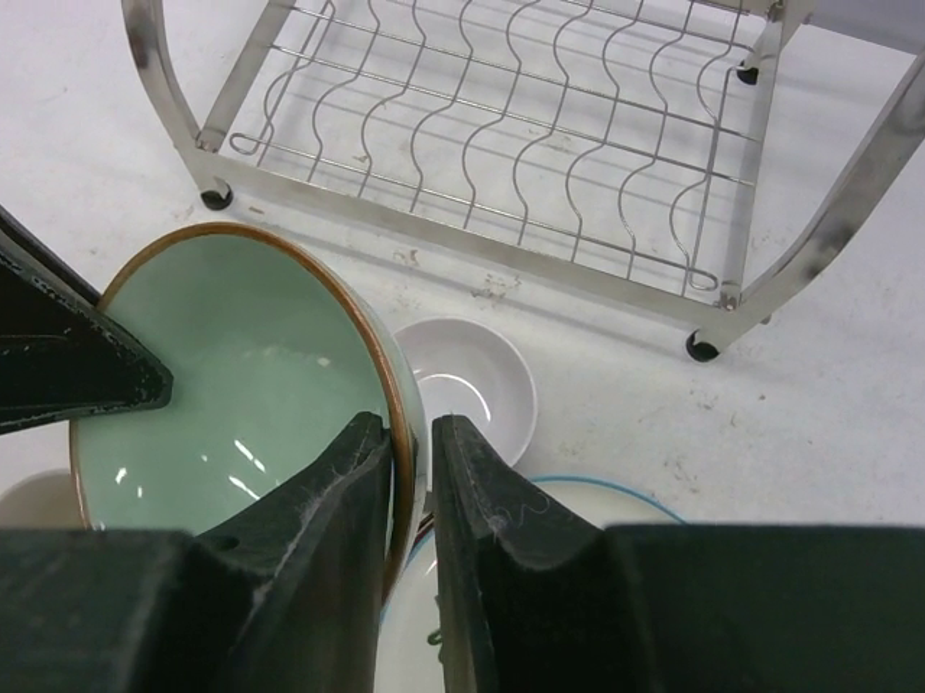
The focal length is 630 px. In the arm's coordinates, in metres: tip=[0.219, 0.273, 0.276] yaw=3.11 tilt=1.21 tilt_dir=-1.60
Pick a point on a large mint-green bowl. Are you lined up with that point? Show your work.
Large mint-green bowl: at (275, 347)
Going straight down, the gripper lands at: (409, 422)
Gap right in the image ≈ -0.041 m
Gap up in the image ≈ 0.031 m
Image right, in the arm's axes = (cos(yaw), sin(yaw)) = (cos(3.11), sin(3.11)) = (-1.000, 0.032)
Image up, in the arm's axes = (-sin(yaw), cos(yaw)) = (-0.032, -1.000)
Move = gap right · image right + gap up · image up = -0.041 · (-1.000, 0.032) + 0.031 · (-0.032, -1.000) = (0.040, -0.032) m
Goal = tip + move = (0.219, 0.273) + (0.040, -0.032) = (0.259, 0.241) m
Length of the move = √(0.040² + (-0.032)²) = 0.051 m
Lined up (within 0.02 m)? 0.051 ≥ 0.02, so no
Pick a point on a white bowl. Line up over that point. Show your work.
White bowl: at (470, 368)
Going straight down, the gripper lands at: (409, 422)
Gap right in the image ≈ 0.041 m
Gap up in the image ≈ 0.095 m
Image right, in the arm's axes = (cos(yaw), sin(yaw)) = (cos(3.11), sin(3.11)) = (-1.000, 0.032)
Image up, in the arm's axes = (-sin(yaw), cos(yaw)) = (-0.032, -1.000)
Move = gap right · image right + gap up · image up = 0.041 · (-1.000, 0.032) + 0.095 · (-0.032, -1.000) = (-0.044, -0.094) m
Goal = tip + move = (0.219, 0.273) + (-0.044, -0.094) = (0.175, 0.179) m
Length of the move = √((-0.044)² + (-0.094)²) = 0.104 m
Lined up before the move (within 0.02 m)? 0.104 ≥ 0.02, so no
